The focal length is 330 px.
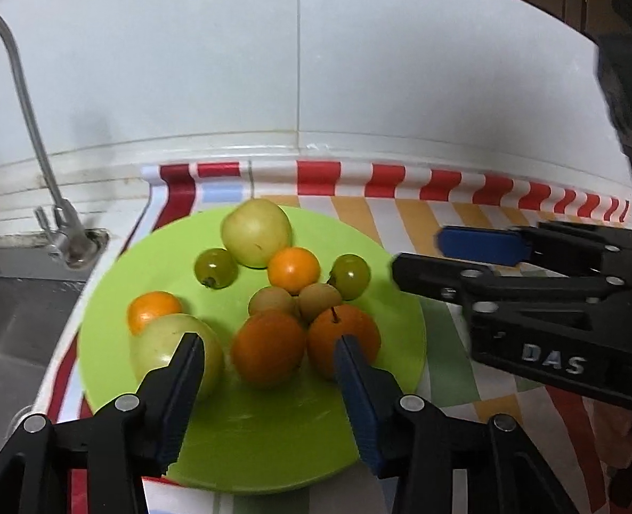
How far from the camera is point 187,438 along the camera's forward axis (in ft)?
0.45

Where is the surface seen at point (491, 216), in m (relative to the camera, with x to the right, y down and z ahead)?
(0.202, -0.045, 0.335)

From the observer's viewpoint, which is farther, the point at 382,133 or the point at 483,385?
the point at 382,133

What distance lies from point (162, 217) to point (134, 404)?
0.26 meters

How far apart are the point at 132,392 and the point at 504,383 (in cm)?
23.3

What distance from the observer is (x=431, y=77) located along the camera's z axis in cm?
27.6

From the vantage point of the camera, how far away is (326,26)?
9.43 inches

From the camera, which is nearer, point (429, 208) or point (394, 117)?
point (394, 117)

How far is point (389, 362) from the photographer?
18.0cm

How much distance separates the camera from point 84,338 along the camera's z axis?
161mm

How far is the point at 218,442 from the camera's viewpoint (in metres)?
0.14

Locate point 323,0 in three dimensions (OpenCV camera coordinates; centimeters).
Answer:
(1.6, -22.2, 22.1)

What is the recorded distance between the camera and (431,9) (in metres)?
0.23

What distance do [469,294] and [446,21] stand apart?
0.909 feet

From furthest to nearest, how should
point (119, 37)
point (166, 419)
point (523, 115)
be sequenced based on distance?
point (523, 115) → point (119, 37) → point (166, 419)

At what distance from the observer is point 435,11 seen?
0.23 m

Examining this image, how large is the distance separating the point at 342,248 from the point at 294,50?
18.2cm
